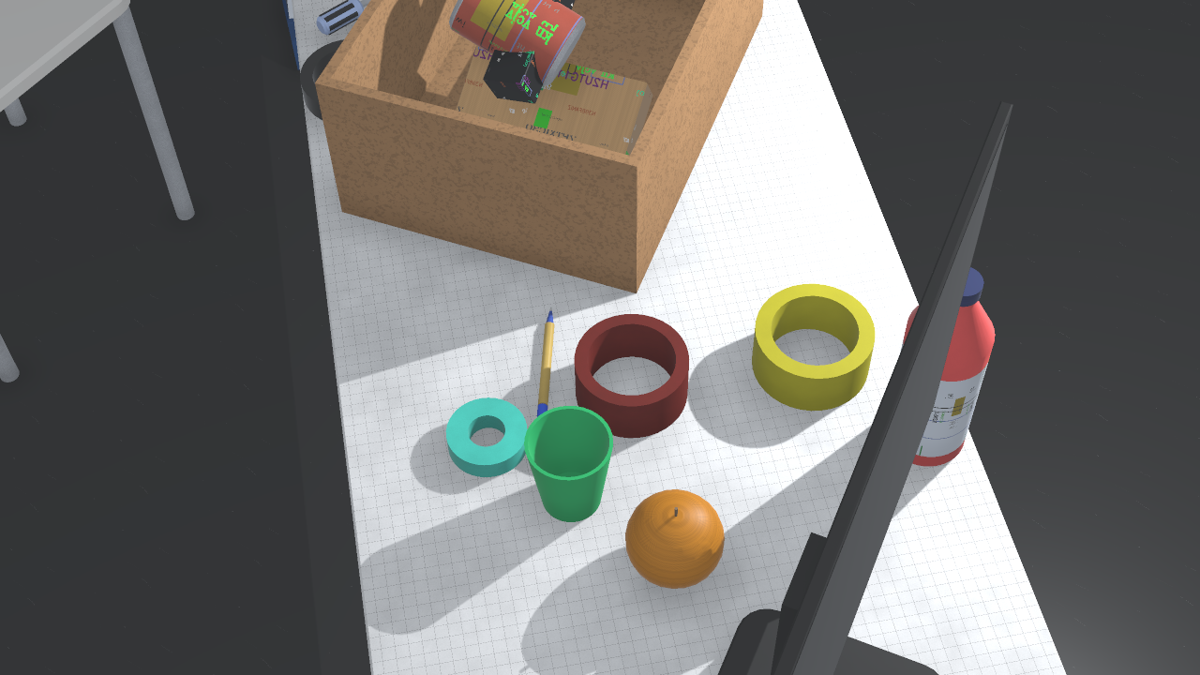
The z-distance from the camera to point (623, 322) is 142 centimetres.
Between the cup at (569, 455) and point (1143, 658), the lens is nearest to the cup at (569, 455).
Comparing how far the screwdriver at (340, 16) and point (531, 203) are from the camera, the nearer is point (531, 203).
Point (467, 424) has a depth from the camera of 139 centimetres.
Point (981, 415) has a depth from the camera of 234 centimetres.
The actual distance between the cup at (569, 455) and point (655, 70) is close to 49 centimetres.
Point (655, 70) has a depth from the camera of 167 centimetres.
